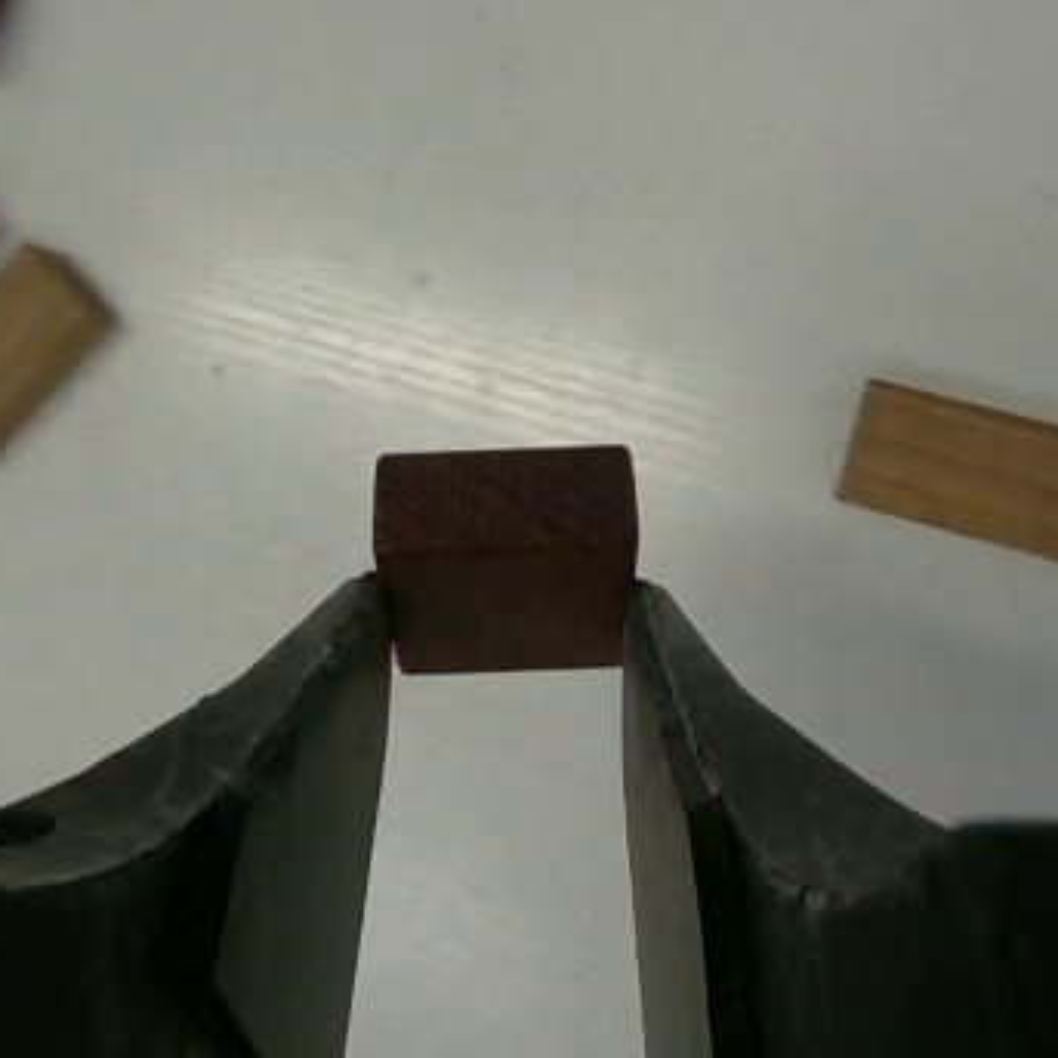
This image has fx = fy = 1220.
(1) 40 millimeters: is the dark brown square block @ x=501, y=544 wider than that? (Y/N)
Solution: N
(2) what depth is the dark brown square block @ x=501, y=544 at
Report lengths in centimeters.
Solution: The camera is 13.4 centimeters from the dark brown square block @ x=501, y=544.
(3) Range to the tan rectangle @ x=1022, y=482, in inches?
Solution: It's 10.8 inches away.
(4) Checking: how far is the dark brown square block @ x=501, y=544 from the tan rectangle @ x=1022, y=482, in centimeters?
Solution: About 18.1 centimeters apart.
